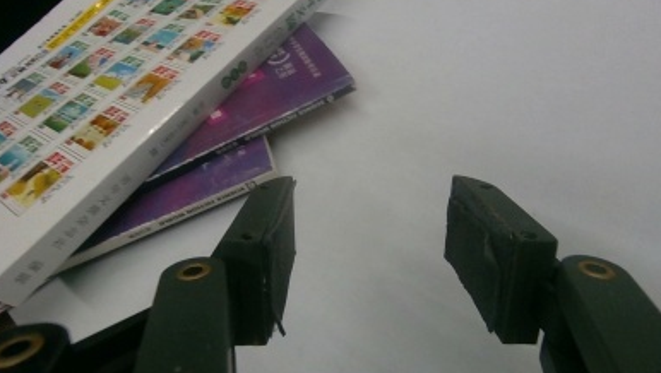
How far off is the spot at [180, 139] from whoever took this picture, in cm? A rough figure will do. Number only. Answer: 20
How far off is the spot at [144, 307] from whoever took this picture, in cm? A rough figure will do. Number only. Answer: 17
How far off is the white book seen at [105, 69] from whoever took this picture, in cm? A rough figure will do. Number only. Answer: 23
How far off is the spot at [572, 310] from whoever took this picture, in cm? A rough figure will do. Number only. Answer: 6
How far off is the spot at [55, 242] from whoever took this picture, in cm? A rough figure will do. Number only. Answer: 17
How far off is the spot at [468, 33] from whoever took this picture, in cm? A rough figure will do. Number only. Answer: 22
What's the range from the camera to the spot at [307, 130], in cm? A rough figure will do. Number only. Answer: 21
